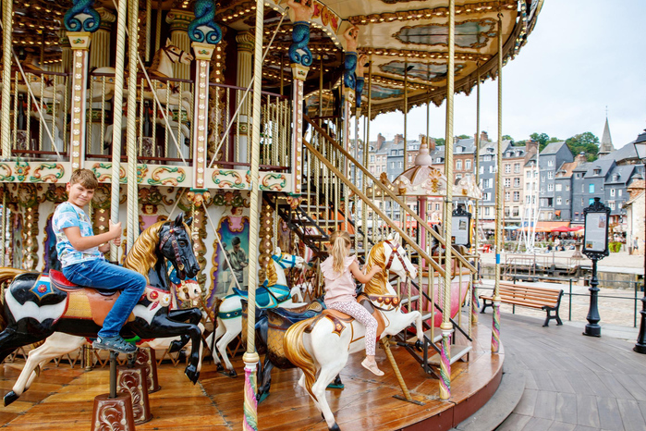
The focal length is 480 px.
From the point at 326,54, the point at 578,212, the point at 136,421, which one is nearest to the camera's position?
the point at 136,421

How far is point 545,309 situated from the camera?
1159 centimetres

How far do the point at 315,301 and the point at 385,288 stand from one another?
0.79m

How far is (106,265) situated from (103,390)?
218 centimetres

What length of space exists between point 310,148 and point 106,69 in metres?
3.02

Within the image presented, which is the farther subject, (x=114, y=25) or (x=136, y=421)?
(x=114, y=25)

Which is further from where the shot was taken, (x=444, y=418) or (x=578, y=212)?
(x=578, y=212)

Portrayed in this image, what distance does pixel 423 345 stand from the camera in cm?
596

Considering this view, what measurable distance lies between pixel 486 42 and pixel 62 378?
361 inches

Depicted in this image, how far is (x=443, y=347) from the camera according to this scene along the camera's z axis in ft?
17.2

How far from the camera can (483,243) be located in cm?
5074

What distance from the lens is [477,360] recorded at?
6828mm

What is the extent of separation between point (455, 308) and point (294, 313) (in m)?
5.39

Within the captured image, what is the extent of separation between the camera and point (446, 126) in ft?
18.3

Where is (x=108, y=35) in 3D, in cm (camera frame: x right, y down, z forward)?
(-349, -293, 780)

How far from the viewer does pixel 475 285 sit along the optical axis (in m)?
8.57

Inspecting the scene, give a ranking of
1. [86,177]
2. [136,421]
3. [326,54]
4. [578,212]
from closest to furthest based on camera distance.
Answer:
[86,177] → [136,421] → [326,54] → [578,212]

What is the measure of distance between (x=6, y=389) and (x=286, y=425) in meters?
3.22

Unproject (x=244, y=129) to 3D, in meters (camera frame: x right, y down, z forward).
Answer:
(-1.39, -1.52, 8.49)

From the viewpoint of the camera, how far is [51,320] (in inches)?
154

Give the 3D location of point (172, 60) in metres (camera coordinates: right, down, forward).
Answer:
(-2.19, -2.25, 6.97)

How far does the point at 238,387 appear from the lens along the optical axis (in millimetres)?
5529

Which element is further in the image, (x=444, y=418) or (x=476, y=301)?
(x=476, y=301)
